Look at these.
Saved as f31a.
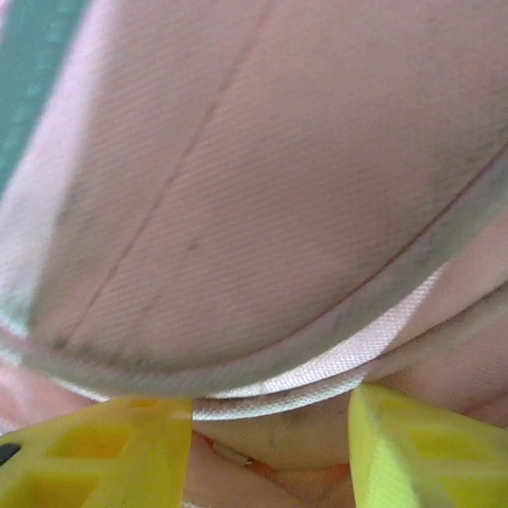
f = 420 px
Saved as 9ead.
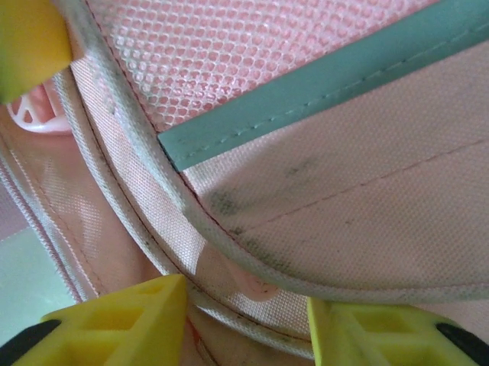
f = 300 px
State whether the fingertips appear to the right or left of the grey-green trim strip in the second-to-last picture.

Right.

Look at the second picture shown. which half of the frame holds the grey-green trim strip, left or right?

Right.

